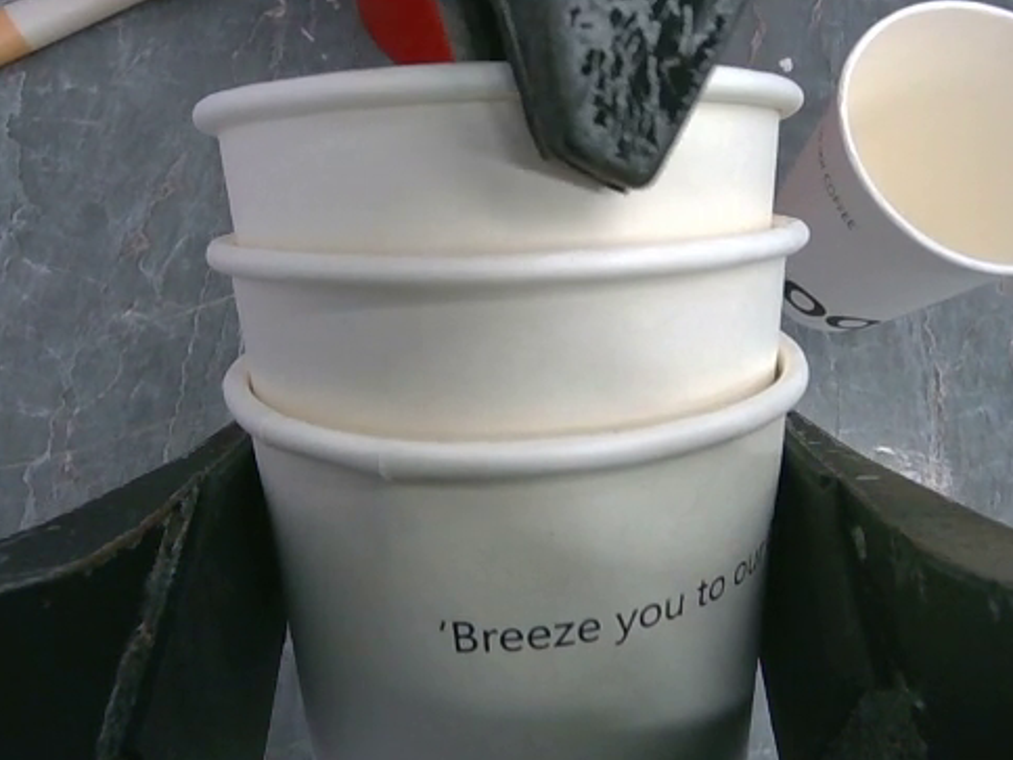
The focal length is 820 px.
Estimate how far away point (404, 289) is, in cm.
7.9
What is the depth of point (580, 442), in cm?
8.0
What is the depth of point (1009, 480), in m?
0.320
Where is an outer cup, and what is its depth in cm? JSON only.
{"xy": [526, 618], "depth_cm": 8.6}
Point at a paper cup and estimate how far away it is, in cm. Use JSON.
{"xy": [478, 346], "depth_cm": 8.0}
